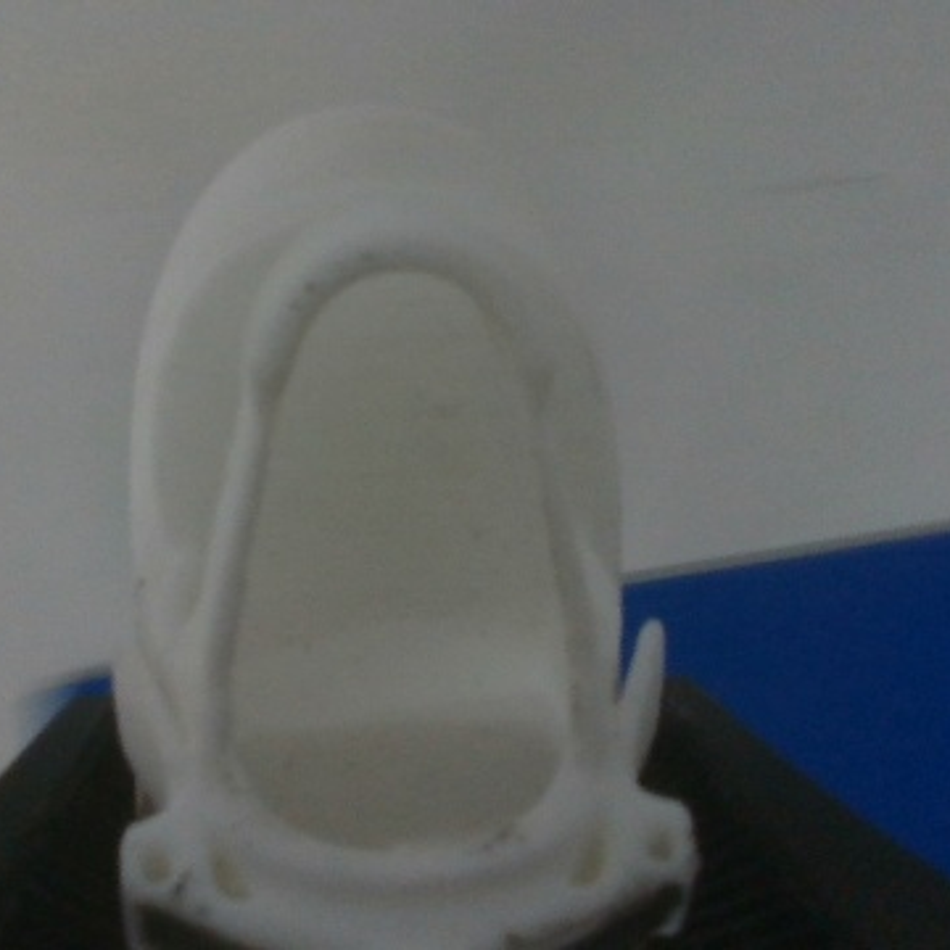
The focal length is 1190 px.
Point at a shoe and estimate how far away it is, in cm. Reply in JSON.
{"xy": [386, 737], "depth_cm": 17.3}
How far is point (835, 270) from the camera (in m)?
0.18
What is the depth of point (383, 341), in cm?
17.7
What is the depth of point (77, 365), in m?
0.18
